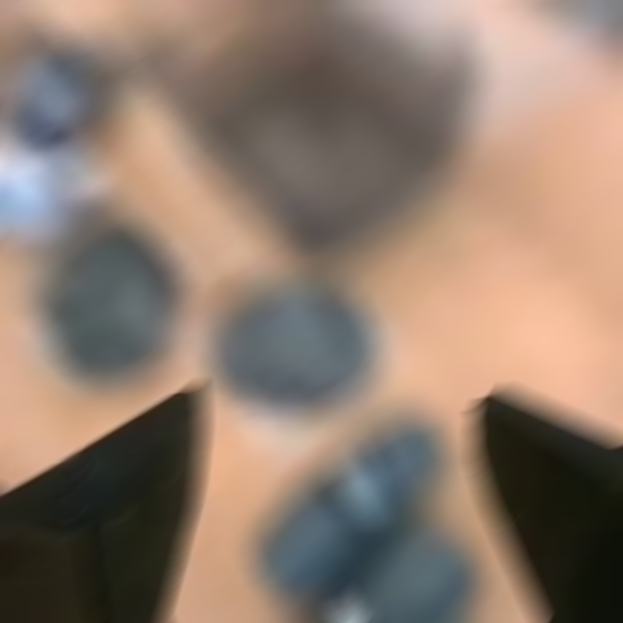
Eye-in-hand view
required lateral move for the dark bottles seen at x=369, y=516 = right
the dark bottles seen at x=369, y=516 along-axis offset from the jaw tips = 0.134 metres
